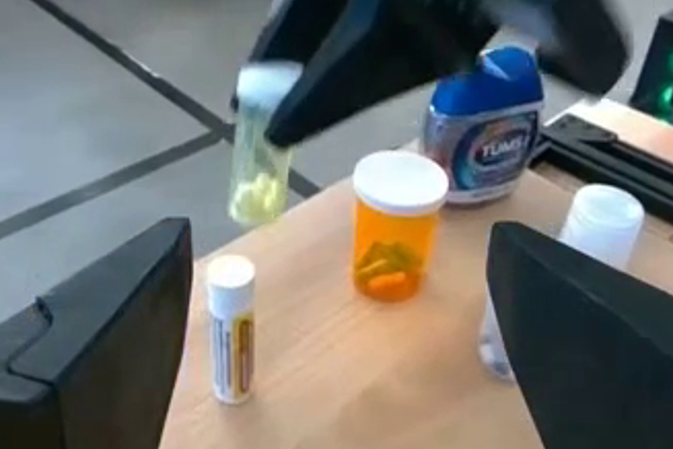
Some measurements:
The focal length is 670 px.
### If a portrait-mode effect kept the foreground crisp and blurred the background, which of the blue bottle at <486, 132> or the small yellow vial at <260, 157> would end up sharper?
the small yellow vial

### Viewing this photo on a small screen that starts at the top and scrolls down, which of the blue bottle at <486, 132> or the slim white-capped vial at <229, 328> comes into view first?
the blue bottle

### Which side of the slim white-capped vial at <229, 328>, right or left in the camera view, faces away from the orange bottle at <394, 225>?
left

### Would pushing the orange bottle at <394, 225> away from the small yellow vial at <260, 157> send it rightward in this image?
yes

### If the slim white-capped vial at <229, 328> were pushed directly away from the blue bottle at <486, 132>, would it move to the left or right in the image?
left

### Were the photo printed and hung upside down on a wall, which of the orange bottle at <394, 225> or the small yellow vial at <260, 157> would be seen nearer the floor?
the small yellow vial

